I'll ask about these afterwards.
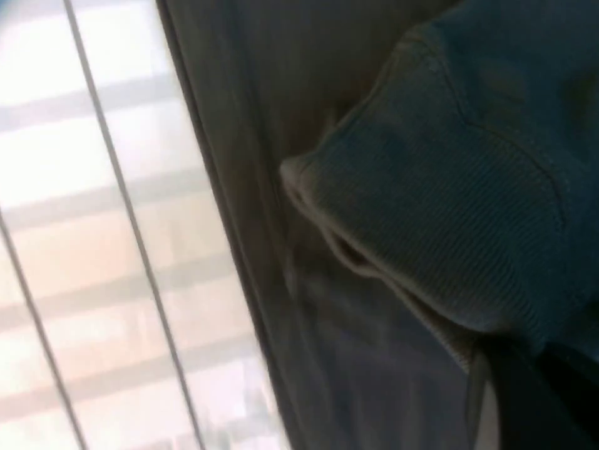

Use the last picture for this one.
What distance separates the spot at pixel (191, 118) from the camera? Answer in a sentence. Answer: The scene depth at the spot at pixel (191, 118) is 0.214 metres.
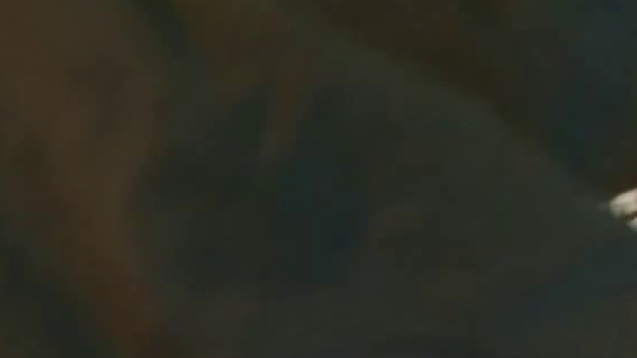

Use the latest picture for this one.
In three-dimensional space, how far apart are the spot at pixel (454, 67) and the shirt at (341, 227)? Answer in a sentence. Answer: The actual distance between the spot at pixel (454, 67) and the shirt at (341, 227) is close to 0.049 metres.
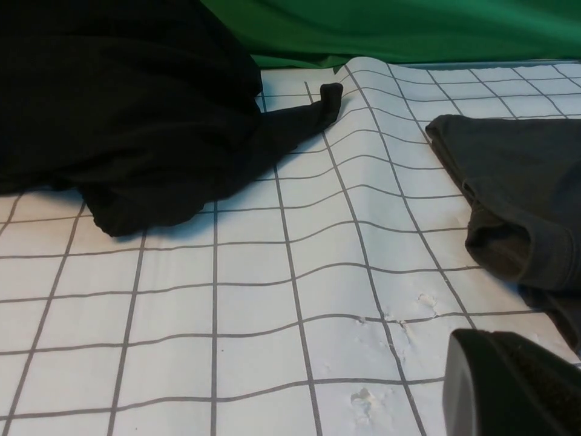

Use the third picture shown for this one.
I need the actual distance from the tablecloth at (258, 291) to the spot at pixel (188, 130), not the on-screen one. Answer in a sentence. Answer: From the tablecloth at (258, 291) to the spot at pixel (188, 130) it is 0.117 metres.
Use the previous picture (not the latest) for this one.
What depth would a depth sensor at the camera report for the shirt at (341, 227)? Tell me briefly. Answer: The scene depth at the shirt at (341, 227) is 0.250 metres.
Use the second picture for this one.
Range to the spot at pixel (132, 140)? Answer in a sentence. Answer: Relative to the camera, the spot at pixel (132, 140) sits at a depth of 0.244 metres.
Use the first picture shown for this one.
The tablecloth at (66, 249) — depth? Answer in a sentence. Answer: The camera sees the tablecloth at (66, 249) at a depth of 0.221 metres.
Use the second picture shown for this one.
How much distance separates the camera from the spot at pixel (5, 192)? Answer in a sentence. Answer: The scene depth at the spot at pixel (5, 192) is 0.240 metres.
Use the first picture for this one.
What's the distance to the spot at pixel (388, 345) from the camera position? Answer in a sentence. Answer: Along the camera's viewing axis, the spot at pixel (388, 345) is 0.245 metres out.
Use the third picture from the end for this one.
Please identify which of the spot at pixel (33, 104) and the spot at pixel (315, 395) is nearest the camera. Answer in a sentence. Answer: Looking at the spot at pixel (33, 104) and the spot at pixel (315, 395), what sits nearer the lens is the spot at pixel (33, 104).
